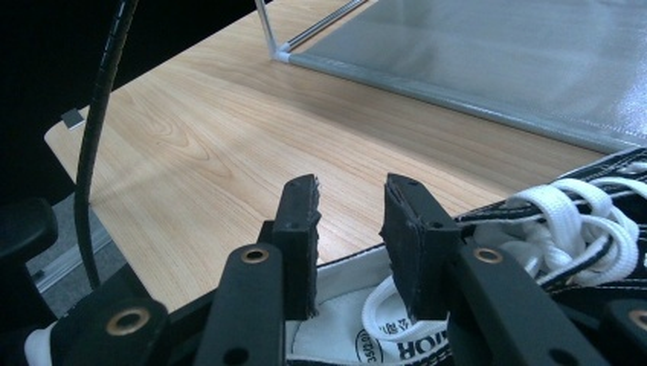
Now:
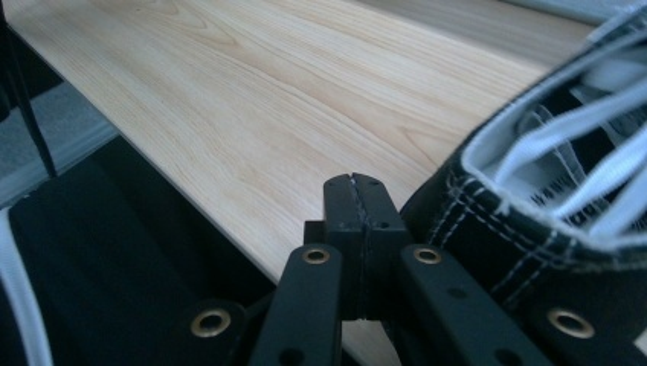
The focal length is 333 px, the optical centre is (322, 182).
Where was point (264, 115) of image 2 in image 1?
hidden
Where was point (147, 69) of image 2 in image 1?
[159, 206]
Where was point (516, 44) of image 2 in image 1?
[475, 164]
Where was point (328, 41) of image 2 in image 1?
[308, 170]
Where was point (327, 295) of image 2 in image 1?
on the gripper
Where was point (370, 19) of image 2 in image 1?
[345, 142]
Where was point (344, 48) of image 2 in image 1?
[320, 176]
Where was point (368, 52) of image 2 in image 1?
[341, 180]
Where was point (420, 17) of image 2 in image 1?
[390, 137]
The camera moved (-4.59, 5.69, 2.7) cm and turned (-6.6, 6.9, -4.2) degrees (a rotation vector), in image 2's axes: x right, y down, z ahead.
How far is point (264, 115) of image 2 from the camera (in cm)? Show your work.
Same point in image 1: hidden, so can't triangulate
Estimated depth: about 19.3 cm
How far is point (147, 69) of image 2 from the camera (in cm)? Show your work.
Same point in image 1: (159, 206)
Lens distortion: small
Corrected for the turn = (159, 206) rotated by (6.6, -6.9, 4.2) degrees = (106, 154)
Shift in y = 154 - 69 = 85 px
Pixels from centre = 154 - 182 = -28 px
Depth = (focal length * move down - pixels from centre * move ahead) / shift = (333 * 5.69 - (-28) * 2.7) / 85 = (1894.77 - (-75.6)) / 85 = 1970.37 / 85 = 23.2 cm
